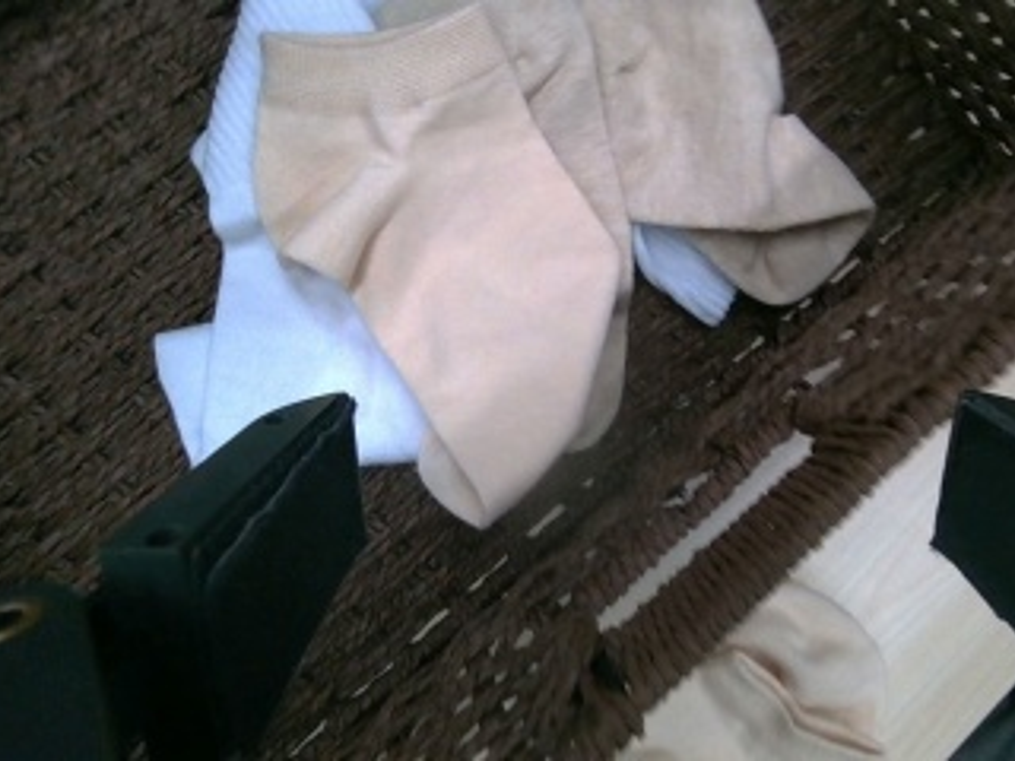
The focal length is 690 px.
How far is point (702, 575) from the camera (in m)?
0.16
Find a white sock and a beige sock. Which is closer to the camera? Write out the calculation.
White sock: pixel (680, 271), depth ≈ 24.0 cm
Beige sock: pixel (423, 201), depth ≈ 20.7 cm
Compare the depths: 20.7 < 24.0
Closer: beige sock
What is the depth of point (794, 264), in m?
0.24
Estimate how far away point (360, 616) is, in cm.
22.9
